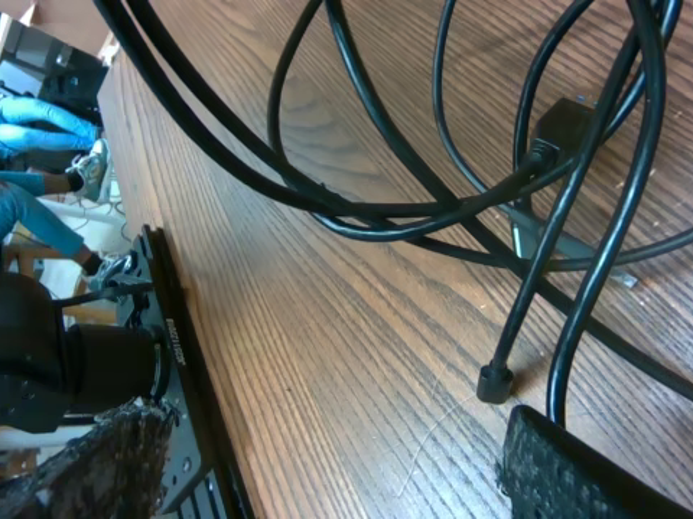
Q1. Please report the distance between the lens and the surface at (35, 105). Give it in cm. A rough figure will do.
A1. 290cm

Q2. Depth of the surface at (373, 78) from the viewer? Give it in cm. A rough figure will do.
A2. 29cm

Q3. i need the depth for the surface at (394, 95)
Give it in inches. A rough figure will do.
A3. 11in

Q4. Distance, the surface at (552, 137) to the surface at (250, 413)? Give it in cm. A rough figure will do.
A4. 25cm

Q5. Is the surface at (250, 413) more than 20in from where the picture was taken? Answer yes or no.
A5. No

